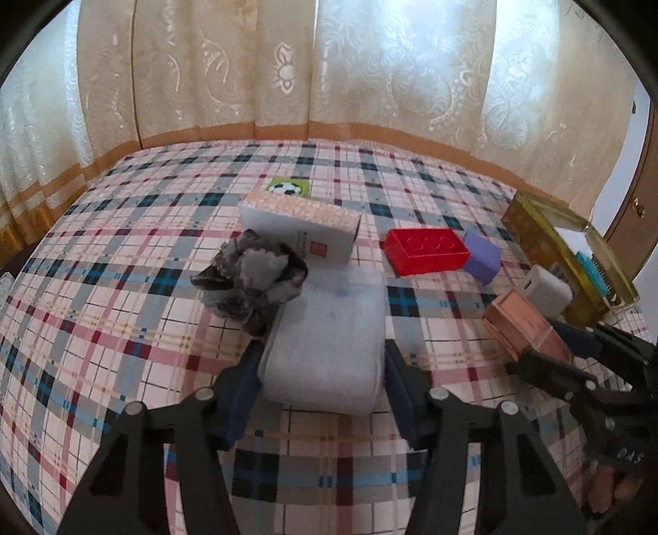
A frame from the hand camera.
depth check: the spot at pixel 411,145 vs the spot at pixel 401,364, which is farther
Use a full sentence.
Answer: Between the spot at pixel 401,364 and the spot at pixel 411,145, the one that lies farther from the camera is the spot at pixel 411,145.
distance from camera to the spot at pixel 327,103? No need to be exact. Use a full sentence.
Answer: From where the picture was taken, the spot at pixel 327,103 is about 0.30 m away.
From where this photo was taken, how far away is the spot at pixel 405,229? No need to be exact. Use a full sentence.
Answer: The depth at the spot at pixel 405,229 is 0.18 m.
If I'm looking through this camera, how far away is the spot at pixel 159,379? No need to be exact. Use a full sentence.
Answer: The distance between the lens and the spot at pixel 159,379 is 0.11 m.
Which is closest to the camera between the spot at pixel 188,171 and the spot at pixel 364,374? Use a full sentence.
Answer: Between the spot at pixel 188,171 and the spot at pixel 364,374, the lens is nearest to the spot at pixel 364,374.
